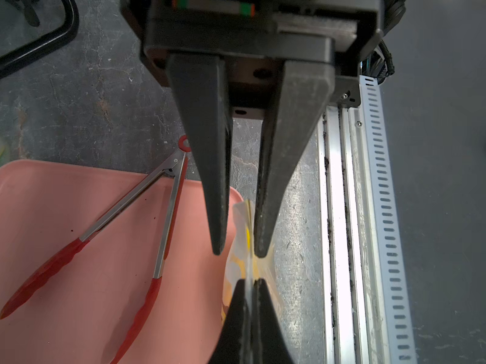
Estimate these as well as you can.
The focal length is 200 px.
Is the pink tray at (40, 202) found on the right side of the jaws from the camera's view? Write 1 for yes and 0 for no.
Answer:
0
